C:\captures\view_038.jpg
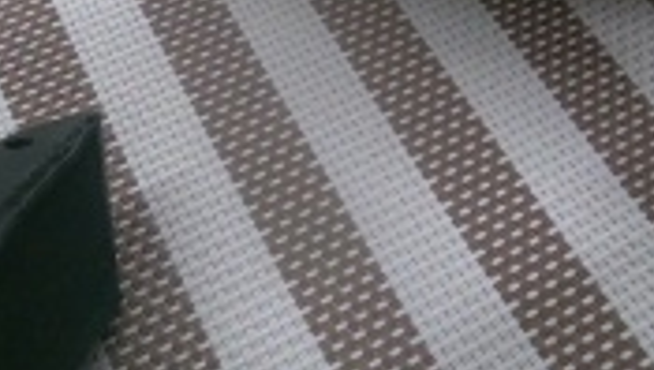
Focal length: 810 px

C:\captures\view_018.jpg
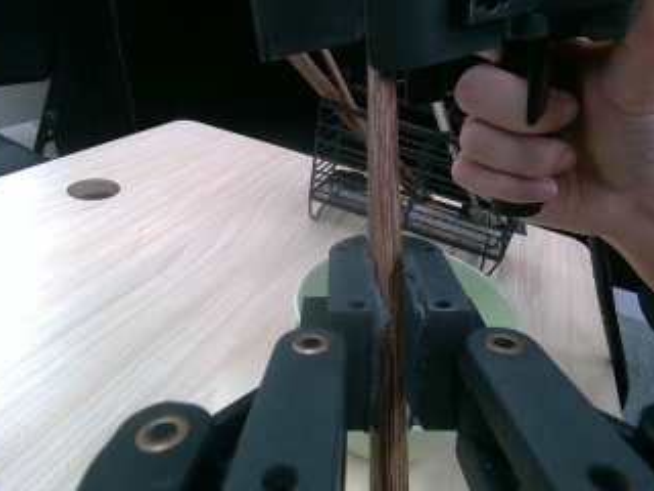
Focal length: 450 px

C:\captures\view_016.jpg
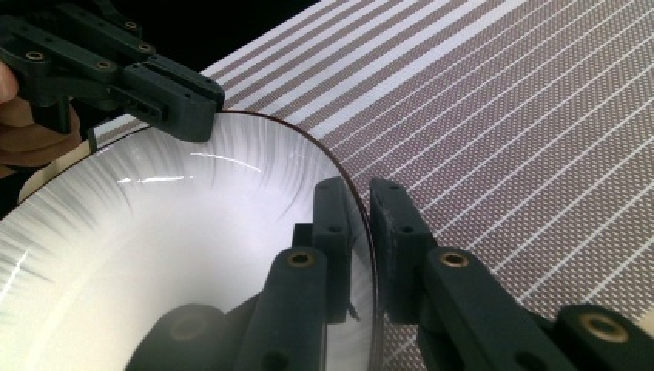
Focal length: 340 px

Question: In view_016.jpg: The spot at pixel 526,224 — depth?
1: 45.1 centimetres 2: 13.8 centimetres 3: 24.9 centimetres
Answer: 2: 13.8 centimetres

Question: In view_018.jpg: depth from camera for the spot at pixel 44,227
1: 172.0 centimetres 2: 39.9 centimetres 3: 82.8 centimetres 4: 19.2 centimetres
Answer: 2: 39.9 centimetres

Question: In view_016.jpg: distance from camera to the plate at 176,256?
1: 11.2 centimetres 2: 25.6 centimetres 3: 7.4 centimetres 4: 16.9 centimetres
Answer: 4: 16.9 centimetres

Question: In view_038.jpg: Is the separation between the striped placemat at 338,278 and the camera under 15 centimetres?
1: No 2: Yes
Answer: 2: Yes

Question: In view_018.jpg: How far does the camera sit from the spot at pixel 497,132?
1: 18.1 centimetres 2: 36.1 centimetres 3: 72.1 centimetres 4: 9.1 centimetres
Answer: 1: 18.1 centimetres

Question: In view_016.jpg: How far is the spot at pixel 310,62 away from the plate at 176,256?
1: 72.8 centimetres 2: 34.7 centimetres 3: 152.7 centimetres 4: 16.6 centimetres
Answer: 4: 16.6 centimetres

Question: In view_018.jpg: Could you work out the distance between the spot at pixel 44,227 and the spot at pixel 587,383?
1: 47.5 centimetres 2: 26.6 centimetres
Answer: 1: 47.5 centimetres

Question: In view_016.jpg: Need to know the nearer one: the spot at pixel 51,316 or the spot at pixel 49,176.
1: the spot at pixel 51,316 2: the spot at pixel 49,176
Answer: 1: the spot at pixel 51,316

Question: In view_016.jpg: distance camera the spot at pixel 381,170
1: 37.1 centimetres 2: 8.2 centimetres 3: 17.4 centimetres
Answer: 3: 17.4 centimetres

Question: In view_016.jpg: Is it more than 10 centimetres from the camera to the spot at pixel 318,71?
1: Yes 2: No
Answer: 1: Yes

